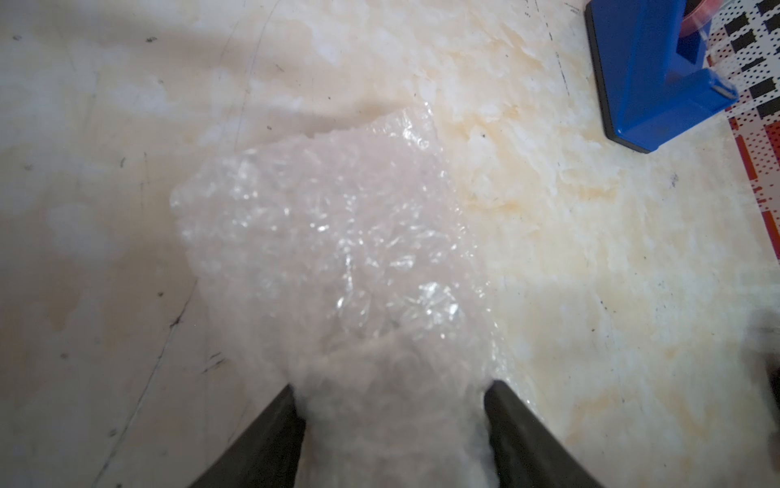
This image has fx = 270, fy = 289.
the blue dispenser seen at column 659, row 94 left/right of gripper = right
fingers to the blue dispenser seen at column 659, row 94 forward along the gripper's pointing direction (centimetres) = 18.0
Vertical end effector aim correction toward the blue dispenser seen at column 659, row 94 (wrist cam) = up
